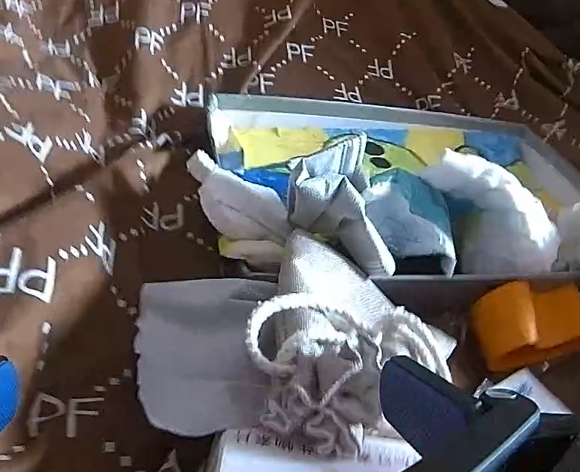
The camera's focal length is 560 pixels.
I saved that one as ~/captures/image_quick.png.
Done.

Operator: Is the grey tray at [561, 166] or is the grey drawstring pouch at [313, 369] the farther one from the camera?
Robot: the grey tray
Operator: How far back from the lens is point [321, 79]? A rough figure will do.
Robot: 58 cm
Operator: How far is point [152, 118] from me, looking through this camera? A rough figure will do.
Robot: 47 cm
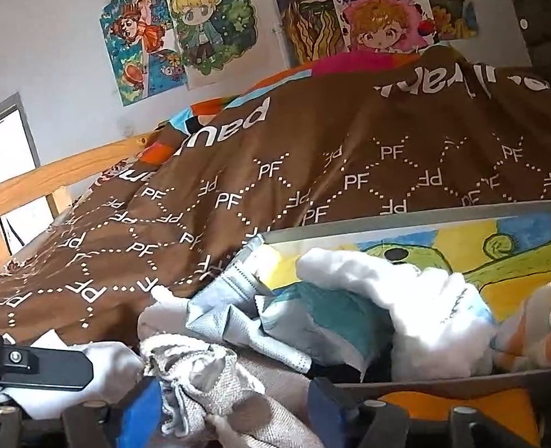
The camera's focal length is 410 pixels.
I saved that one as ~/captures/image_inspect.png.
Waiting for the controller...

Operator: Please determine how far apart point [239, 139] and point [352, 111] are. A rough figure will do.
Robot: 18 cm
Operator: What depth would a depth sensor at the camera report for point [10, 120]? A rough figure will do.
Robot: 141 cm
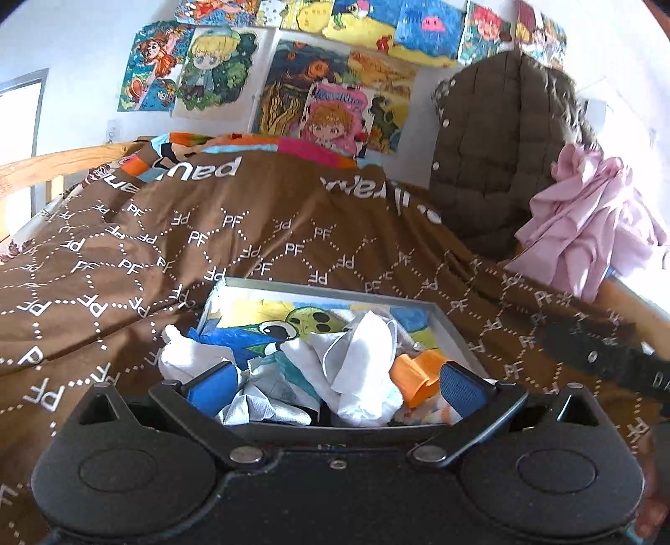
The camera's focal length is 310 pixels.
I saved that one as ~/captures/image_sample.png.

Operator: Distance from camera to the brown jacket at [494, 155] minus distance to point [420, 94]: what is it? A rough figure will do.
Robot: -27 cm
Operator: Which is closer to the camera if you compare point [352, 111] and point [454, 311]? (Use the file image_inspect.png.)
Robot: point [454, 311]
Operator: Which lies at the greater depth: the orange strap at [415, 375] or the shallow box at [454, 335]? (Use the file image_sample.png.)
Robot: the shallow box
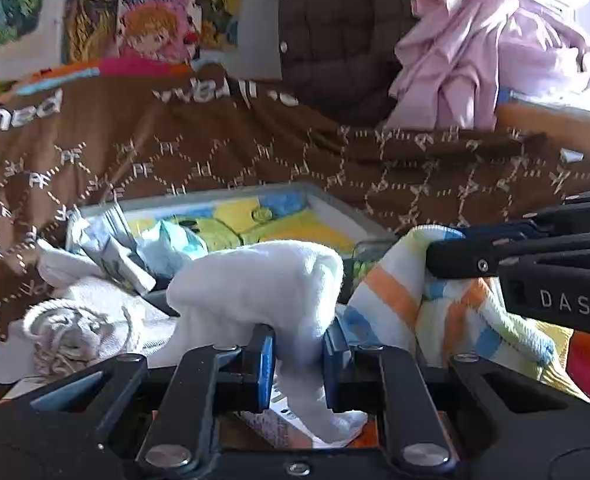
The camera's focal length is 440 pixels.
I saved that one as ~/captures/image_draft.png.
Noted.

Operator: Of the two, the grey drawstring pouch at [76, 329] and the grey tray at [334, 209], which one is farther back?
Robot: the grey tray
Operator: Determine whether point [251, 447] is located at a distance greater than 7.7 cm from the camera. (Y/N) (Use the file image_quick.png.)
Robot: Y
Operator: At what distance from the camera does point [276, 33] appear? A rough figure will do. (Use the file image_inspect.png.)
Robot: 105 cm
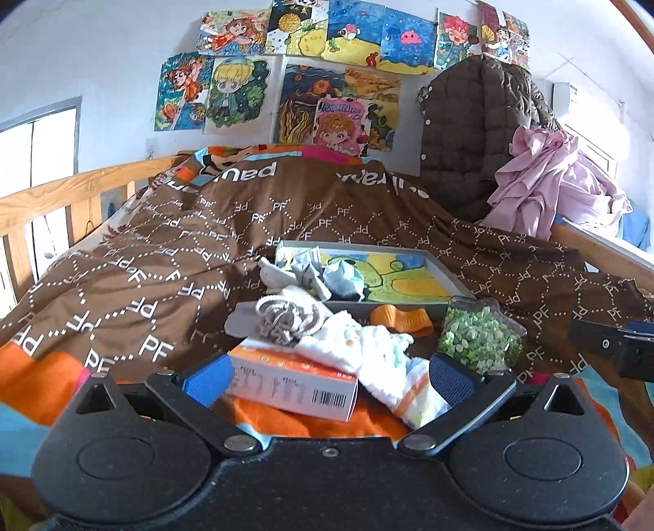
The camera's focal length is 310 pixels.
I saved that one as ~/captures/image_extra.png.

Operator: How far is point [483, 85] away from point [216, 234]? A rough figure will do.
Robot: 96 cm
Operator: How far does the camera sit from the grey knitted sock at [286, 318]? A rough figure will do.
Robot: 32 cm
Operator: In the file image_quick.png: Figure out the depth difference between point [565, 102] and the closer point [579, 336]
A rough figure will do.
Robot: 28 cm
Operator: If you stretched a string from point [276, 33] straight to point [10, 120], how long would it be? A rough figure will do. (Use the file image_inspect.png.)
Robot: 113 cm
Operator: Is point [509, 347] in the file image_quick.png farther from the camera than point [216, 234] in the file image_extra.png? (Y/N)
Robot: N
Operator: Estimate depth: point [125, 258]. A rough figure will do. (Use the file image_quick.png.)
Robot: 31 cm
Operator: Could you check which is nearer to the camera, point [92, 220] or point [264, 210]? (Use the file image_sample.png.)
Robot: point [92, 220]
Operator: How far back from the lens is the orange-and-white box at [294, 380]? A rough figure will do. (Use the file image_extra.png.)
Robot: 27 cm
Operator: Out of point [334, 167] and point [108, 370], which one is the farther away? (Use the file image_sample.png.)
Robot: point [334, 167]
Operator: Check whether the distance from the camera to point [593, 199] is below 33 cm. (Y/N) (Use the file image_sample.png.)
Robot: N
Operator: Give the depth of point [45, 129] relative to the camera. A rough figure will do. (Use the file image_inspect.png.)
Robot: 136 cm
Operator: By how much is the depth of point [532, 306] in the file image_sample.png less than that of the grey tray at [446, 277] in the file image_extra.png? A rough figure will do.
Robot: 16 cm
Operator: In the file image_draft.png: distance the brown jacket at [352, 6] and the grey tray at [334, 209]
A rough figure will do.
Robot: 56 cm
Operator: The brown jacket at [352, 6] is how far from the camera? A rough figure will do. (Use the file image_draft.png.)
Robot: 88 cm
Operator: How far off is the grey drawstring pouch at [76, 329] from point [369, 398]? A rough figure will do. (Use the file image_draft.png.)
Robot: 20 cm
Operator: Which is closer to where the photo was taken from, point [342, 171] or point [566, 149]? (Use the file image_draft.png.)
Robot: point [566, 149]
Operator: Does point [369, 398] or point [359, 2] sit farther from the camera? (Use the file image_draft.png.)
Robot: point [359, 2]
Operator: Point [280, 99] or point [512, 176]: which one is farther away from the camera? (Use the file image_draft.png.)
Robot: point [280, 99]
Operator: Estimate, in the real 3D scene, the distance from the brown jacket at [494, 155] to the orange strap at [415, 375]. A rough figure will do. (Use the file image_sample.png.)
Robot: 68 cm
